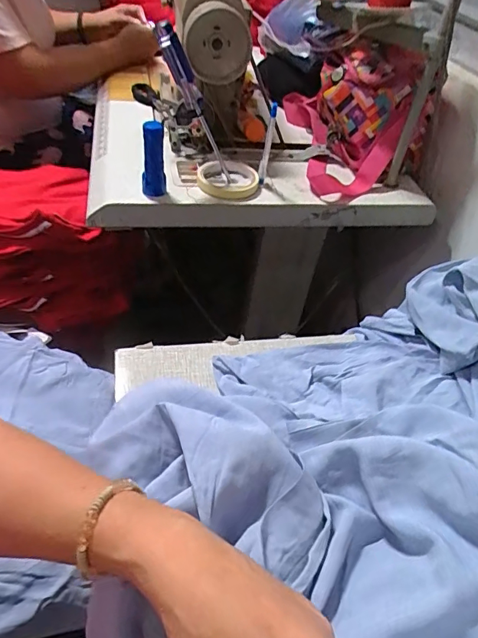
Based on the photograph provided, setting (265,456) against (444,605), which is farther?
(265,456)

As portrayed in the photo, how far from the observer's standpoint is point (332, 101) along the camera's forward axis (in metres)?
0.746

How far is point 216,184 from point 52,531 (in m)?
0.550

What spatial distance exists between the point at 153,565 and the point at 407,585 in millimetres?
162

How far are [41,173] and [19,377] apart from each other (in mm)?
462

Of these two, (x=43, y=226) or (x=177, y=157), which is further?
(x=177, y=157)

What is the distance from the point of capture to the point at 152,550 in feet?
0.743

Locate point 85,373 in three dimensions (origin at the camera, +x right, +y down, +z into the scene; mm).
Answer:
(-211, 75, 629)

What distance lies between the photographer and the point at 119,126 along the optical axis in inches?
32.53

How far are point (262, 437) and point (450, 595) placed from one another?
145mm

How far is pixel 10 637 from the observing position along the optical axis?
0.429 meters

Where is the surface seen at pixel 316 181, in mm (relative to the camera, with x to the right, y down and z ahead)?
(120, -213, 708)

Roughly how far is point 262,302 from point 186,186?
0.367m

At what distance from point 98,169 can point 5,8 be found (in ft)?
1.124

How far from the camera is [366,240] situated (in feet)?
3.368

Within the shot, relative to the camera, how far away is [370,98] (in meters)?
0.701

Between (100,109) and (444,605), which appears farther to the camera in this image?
(100,109)

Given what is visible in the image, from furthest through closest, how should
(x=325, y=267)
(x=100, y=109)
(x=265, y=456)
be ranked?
(x=325, y=267) > (x=100, y=109) > (x=265, y=456)

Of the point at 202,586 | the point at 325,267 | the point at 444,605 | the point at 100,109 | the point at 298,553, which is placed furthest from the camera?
the point at 325,267

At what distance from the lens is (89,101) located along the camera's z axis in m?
1.310

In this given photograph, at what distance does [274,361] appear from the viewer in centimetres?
44.5

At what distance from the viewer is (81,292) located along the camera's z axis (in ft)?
2.454

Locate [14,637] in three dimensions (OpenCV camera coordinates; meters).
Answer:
(-0.213, 0.302, 0.434)
